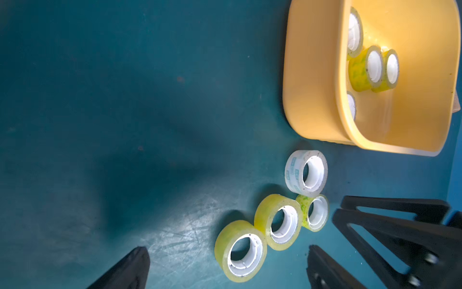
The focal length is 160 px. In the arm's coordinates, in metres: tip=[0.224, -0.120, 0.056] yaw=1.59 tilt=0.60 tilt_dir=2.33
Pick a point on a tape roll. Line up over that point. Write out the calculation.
Tape roll: at (281, 239)
Going straight down, the gripper lands at: (204, 215)
Error right in the image: about 0.073 m
Error up in the image: about -0.031 m
Image right, in the arm's axes = (cos(yaw), sin(yaw)) = (cos(1.59), sin(1.59)) = (-0.019, 1.000)
Image up, in the arm's axes = (-sin(yaw), cos(yaw)) = (-1.000, -0.019)
Move = error right * image right + error up * image up = 0.073 * (-0.019, 1.000) + (-0.031) * (-1.000, -0.019) = (0.030, 0.074) m
New position = tip + move = (0.224, -0.120) + (0.030, 0.074) = (0.254, -0.046) m
Length of the move = sqrt(0.030^2 + 0.074^2) = 0.080 m
Lined up before the move (within 0.02 m)? 0.080 >= 0.02, so no
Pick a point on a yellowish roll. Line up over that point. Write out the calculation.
Yellowish roll: at (390, 56)
Going straight down, the gripper lands at: (204, 215)
Error right in the image: about 0.244 m
Error up in the image: about 0.156 m
Image right, in the arm's axes = (cos(yaw), sin(yaw)) = (cos(1.59), sin(1.59)) = (-0.019, 1.000)
Image up, in the arm's axes = (-sin(yaw), cos(yaw)) = (-1.000, -0.019)
Move = error right * image right + error up * image up = 0.244 * (-0.019, 1.000) + 0.156 * (-1.000, -0.019) = (-0.161, 0.241) m
New position = tip + move = (0.224, -0.120) + (-0.161, 0.241) = (0.063, 0.121) m
Length of the move = sqrt((-0.161)^2 + 0.241^2) = 0.290 m
Lined up before the move (within 0.02 m)? 0.290 >= 0.02, so no
